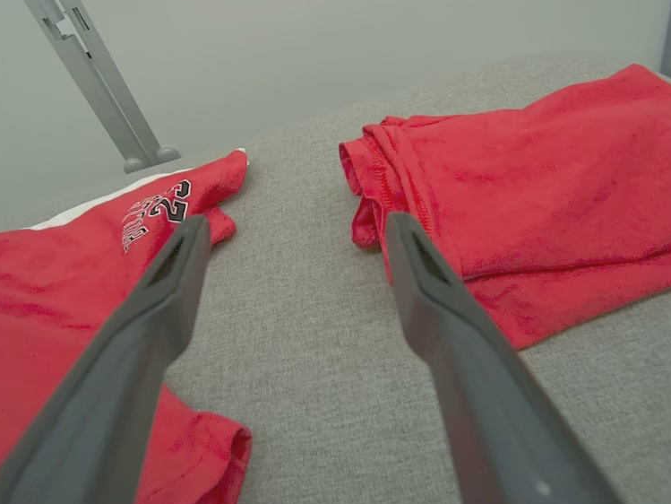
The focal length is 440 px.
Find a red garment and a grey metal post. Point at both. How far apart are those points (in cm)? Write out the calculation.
Red garment: pixel (597, 196), depth: about 21.8 cm
Grey metal post: pixel (88, 62), depth: about 72.2 cm
Offset across the image: about 52.2 cm
Depth offset = 72.2 - 21.8 = 50.4 cm
Total distance = sqrt(offset across the image^2 + depth offset^2) = sqrt(52.2^2 + 50.4^2) = 72.6 cm
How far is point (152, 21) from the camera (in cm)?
69.1
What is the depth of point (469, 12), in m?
0.711
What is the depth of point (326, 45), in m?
0.728
